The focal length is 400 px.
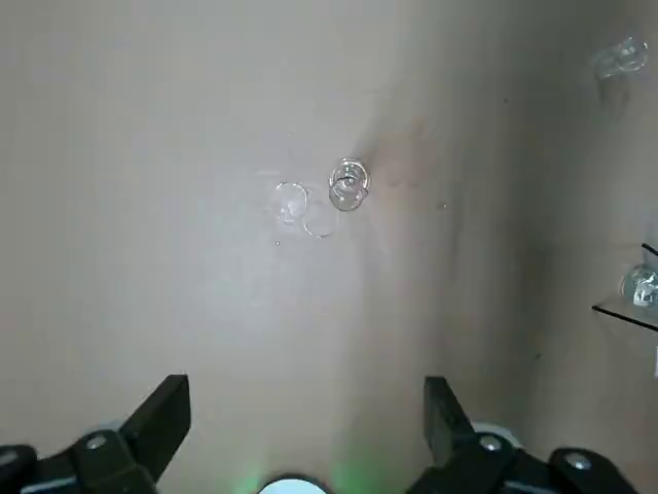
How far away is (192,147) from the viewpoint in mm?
577

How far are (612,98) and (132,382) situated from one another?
850mm

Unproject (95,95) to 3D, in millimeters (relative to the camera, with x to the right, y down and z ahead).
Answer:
(-337, -225, 565)

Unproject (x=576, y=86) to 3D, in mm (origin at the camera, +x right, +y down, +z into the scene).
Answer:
(333, -225, 536)

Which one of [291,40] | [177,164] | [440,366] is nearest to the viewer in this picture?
[291,40]

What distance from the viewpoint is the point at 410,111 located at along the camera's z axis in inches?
21.77

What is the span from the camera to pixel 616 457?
667mm

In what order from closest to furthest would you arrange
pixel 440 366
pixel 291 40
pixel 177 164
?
1. pixel 291 40
2. pixel 177 164
3. pixel 440 366

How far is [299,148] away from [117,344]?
0.44 metres

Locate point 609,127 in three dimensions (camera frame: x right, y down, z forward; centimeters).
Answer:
(38.5, -17.4, 54.7)

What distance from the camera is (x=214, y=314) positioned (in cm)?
63.7

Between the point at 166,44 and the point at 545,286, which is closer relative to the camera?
the point at 166,44

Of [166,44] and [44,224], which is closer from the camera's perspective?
[166,44]

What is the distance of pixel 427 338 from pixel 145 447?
56.6 centimetres

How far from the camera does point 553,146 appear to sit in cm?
55.6

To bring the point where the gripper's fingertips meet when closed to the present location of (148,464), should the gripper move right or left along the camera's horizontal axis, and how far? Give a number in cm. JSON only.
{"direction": "left", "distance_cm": 4.4}

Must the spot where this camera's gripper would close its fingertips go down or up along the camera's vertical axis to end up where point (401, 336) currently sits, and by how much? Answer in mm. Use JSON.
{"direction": "down", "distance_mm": 81}

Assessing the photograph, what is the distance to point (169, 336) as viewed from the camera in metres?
0.65

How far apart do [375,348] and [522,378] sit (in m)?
0.24

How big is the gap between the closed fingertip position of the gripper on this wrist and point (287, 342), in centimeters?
50.0

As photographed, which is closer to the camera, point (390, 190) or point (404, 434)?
point (390, 190)

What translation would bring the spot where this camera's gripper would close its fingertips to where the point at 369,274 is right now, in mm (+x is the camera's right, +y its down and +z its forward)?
(67, -18, 455)

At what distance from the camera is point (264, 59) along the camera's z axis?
1.785 feet

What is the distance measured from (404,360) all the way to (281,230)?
287mm

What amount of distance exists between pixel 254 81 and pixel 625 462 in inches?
33.56

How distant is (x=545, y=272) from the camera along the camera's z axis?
0.60 m

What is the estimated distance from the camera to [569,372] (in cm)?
63.5
